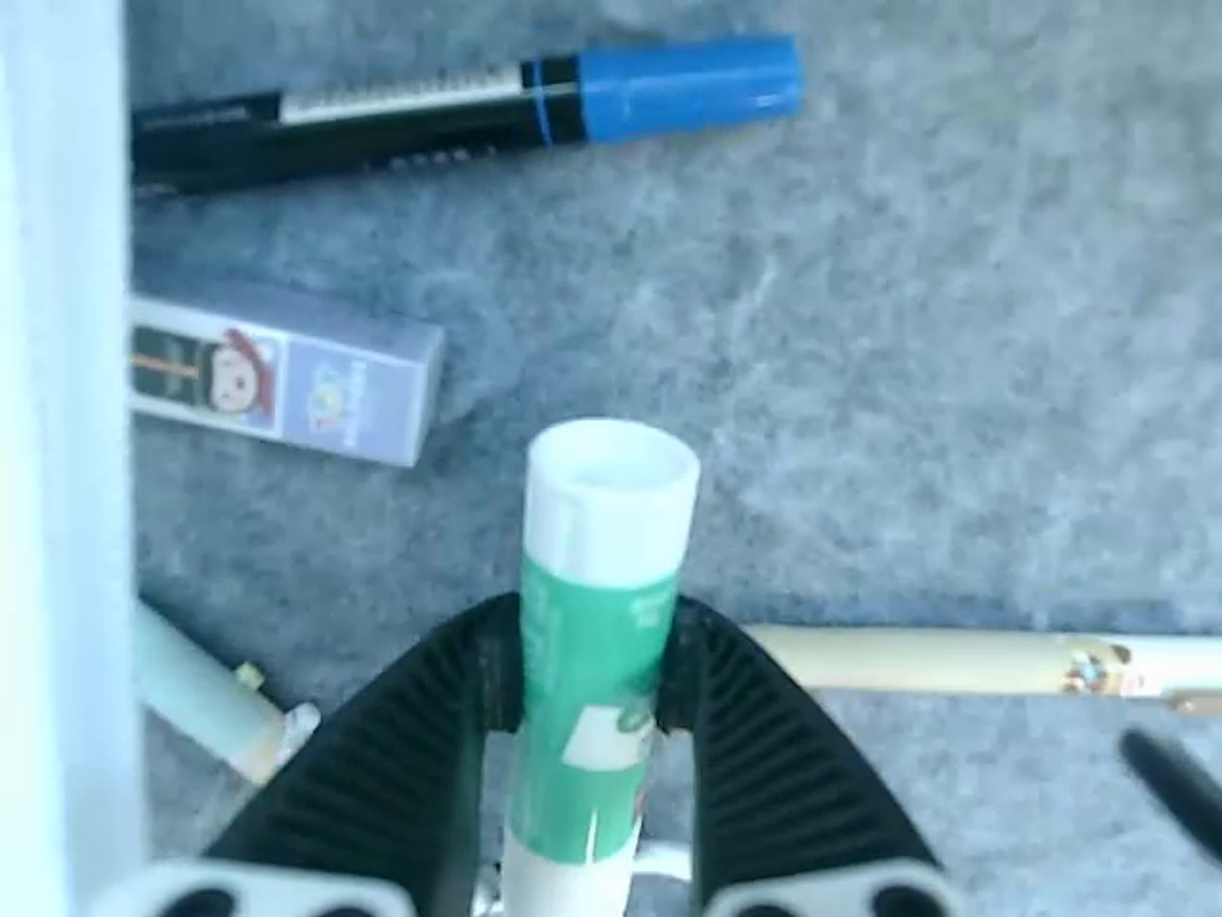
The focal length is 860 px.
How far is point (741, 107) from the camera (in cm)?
10.1
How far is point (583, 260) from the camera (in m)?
0.117
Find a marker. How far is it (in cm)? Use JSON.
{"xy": [476, 106], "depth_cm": 10.1}
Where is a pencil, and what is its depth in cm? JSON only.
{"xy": [919, 665], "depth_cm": 14.6}
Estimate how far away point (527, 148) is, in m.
0.106
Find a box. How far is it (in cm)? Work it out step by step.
Location: (287, 371)
Edge pixels: (264, 438), (295, 292)
Size in pixels = √((295 - 264)² + (438 - 292)²) = 149 px
Real size ≈ 2.0 cm
Depth = focal length × real size / size in pixels = 860 × 2.0 / 149 = 11.5 cm
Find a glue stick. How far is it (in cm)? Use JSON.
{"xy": [596, 614], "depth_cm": 10.9}
